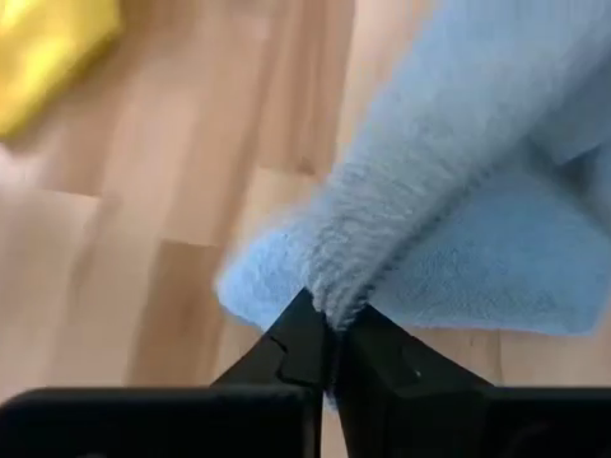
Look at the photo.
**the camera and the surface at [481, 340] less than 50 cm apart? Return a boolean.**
True

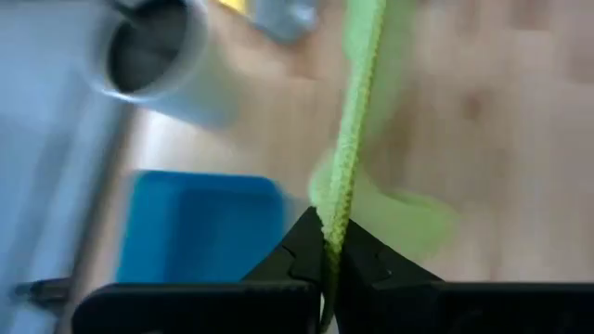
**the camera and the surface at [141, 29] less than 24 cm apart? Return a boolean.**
False

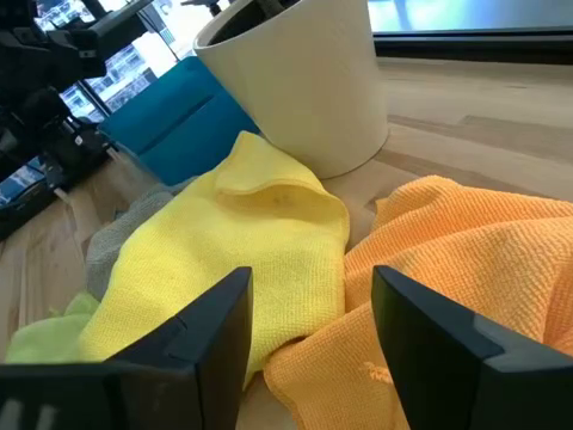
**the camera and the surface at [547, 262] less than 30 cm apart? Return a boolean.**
True

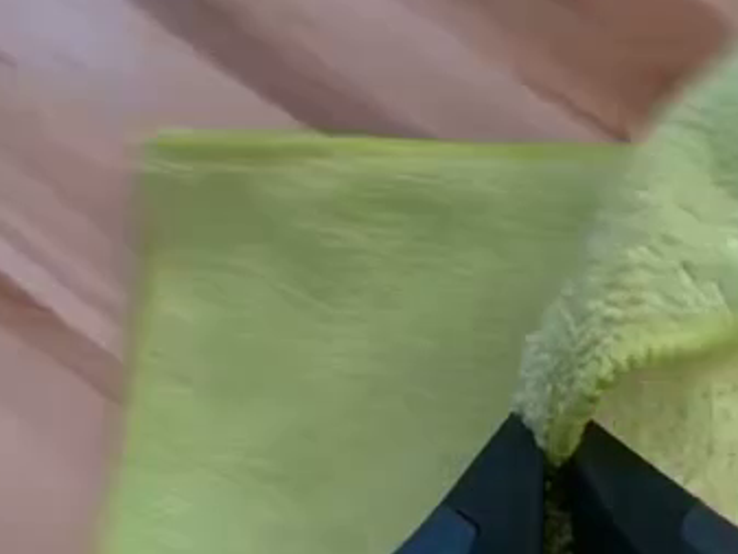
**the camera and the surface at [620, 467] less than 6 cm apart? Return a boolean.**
False

